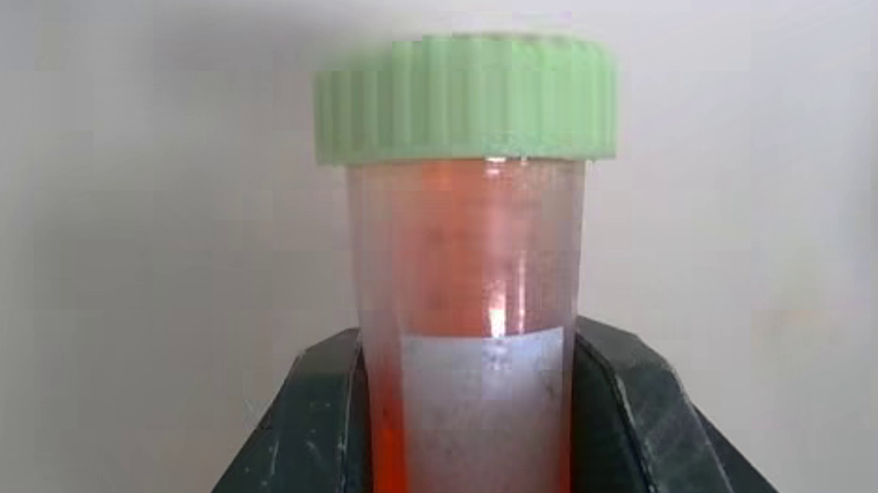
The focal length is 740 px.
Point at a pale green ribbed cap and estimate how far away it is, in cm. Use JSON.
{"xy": [464, 94], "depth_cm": 7.0}
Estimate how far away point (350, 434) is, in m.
0.072
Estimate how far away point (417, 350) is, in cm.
7.7
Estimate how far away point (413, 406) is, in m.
0.078
